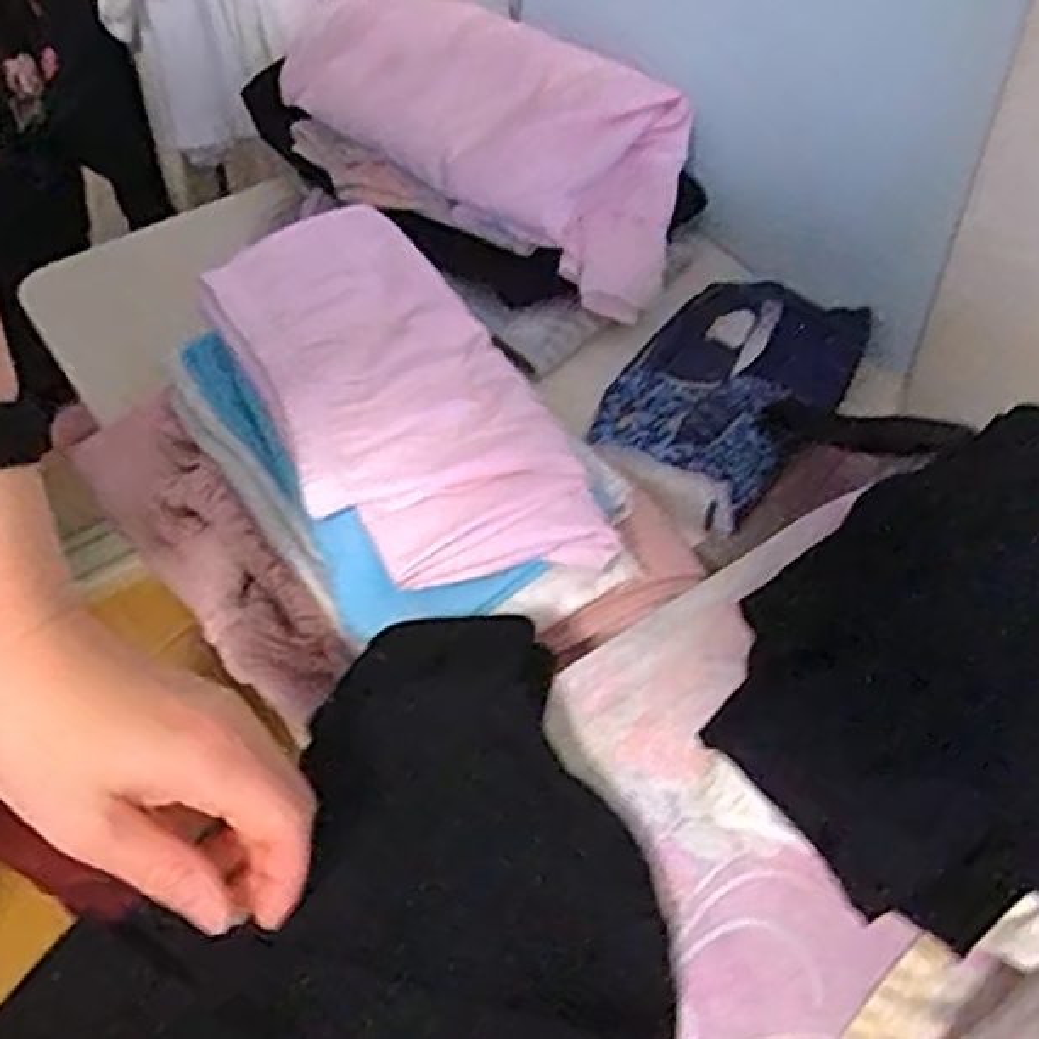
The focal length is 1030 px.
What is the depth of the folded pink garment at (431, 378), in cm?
57.3
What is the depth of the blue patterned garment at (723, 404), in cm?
67.3
